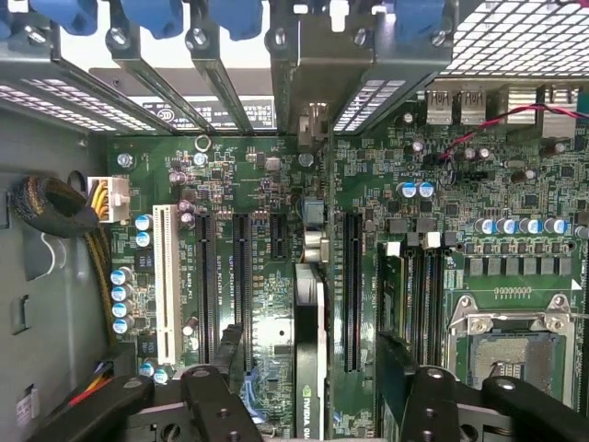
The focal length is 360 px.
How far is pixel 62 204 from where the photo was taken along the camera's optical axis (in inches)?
5.94

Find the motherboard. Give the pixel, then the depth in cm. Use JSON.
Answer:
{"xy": [516, 221], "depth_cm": 20.5}

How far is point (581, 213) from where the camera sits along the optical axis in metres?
0.204

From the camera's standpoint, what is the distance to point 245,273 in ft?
0.668

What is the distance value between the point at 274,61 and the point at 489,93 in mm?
135

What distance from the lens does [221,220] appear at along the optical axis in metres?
0.202

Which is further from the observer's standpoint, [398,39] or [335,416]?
[335,416]

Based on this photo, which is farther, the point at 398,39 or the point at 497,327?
the point at 497,327

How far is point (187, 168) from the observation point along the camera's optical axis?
0.656ft

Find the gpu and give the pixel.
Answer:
(311,369)

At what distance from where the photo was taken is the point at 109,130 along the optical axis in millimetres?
183

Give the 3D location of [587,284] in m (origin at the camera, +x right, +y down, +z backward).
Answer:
(0.172, 0.034, -0.209)

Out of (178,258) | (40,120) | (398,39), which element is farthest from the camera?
(178,258)

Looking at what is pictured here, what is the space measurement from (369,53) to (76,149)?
0.155 m

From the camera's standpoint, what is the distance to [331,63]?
9.4 cm

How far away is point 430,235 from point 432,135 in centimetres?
5.7

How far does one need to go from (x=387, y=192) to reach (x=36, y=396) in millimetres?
192

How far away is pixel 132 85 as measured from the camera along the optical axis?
0.377 feet

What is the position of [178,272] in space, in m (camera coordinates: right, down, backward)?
(-0.064, 0.026, -0.199)
